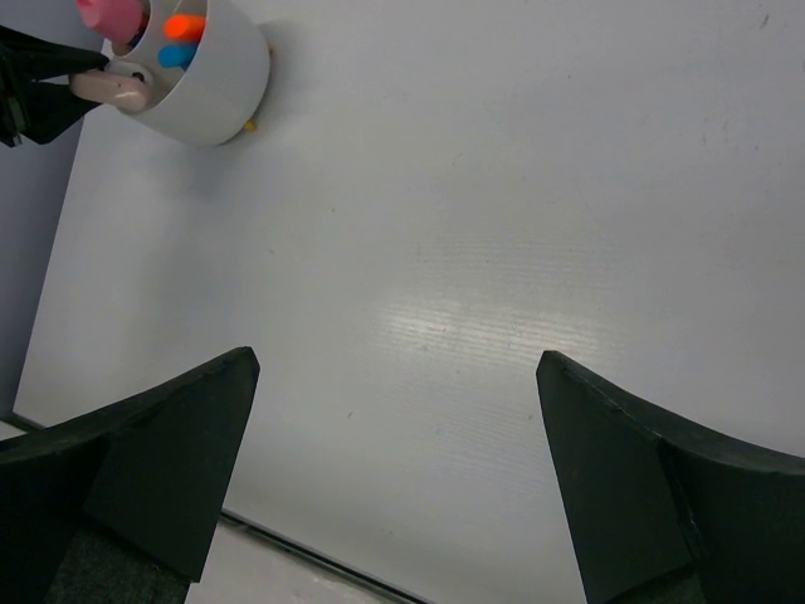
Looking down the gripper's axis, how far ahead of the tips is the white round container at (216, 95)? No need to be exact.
35 centimeters
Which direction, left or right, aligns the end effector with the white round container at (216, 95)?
left
